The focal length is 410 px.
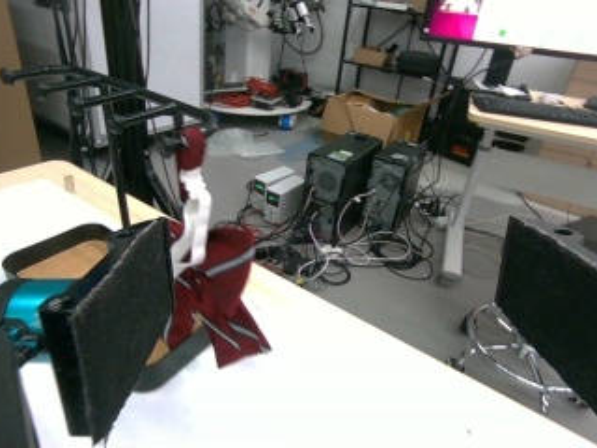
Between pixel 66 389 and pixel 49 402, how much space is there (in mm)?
277

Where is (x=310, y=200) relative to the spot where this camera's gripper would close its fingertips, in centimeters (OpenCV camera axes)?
(4.2, -10.2, 154.6)

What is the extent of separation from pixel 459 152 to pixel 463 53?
2.317ft

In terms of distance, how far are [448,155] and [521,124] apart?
5.511 feet

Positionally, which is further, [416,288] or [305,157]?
[305,157]

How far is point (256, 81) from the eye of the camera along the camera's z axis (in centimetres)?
295.0

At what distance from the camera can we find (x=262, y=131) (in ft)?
9.491

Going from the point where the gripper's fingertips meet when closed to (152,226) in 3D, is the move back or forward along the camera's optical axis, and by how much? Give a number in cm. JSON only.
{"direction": "back", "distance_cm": 2.2}

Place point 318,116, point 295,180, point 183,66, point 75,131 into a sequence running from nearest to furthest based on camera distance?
point 75,131
point 295,180
point 183,66
point 318,116

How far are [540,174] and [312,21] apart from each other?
7.732 feet

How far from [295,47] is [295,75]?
1.109 ft

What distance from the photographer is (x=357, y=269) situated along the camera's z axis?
1.593m

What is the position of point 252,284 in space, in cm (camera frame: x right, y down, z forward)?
(-5.0, 6.7, 44.8)

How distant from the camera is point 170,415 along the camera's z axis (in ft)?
0.938

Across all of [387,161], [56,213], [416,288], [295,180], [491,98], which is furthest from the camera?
[295,180]

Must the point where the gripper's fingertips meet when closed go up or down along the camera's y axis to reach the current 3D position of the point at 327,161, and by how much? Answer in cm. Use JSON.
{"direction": "up", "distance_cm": 24.6}

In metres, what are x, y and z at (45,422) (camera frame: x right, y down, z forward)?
(-0.171, 0.135, 0.271)

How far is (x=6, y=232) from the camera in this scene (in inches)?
17.62

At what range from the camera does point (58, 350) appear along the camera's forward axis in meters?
0.062

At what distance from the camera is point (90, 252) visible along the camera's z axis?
0.416 metres

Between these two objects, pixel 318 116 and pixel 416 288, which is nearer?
pixel 416 288

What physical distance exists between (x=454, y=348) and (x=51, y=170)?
1200mm

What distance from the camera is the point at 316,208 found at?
1.668 m

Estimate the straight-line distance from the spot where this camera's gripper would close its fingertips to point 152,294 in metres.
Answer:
0.047

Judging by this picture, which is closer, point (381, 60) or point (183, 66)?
point (183, 66)

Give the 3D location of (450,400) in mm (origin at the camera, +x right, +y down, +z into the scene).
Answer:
(129, 150, 346)

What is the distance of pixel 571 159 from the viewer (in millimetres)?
2153
